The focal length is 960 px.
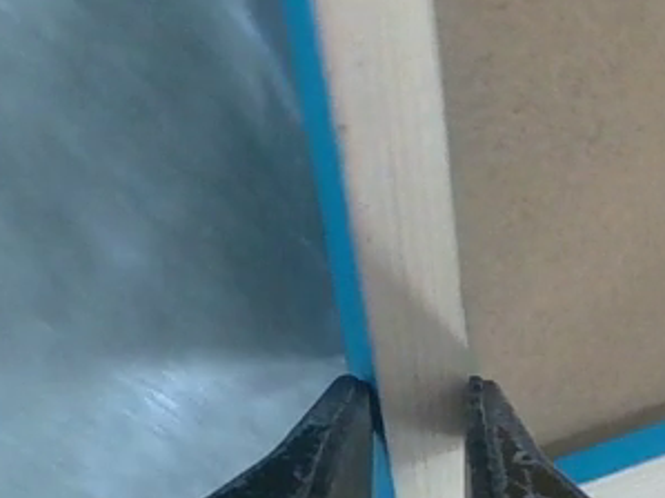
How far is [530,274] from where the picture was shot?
0.164 meters

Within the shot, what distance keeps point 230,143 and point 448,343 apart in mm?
47

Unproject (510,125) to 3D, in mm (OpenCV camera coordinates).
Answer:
(28, -19, 149)

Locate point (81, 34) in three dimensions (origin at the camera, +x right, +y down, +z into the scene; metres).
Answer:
(-0.031, -0.027, 0.129)

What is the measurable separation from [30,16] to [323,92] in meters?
0.038

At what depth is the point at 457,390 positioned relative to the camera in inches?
6.32

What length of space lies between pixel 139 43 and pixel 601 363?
0.102 meters

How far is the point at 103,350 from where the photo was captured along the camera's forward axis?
0.486 ft

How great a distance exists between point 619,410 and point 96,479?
99 millimetres

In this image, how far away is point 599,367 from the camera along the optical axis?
0.179 m

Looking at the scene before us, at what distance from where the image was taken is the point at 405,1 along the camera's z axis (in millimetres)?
126

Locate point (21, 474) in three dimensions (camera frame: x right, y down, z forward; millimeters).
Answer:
(-47, 35, 154)

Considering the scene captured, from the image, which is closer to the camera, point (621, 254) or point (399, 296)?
point (399, 296)

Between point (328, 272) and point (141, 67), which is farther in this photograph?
point (328, 272)

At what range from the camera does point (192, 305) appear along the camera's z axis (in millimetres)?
149

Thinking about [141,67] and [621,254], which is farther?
[621,254]

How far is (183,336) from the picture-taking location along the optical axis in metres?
0.151

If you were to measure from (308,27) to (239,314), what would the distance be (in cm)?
4.5

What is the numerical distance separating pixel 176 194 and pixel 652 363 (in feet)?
0.324

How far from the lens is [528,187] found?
156 mm

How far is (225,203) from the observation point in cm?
14.3
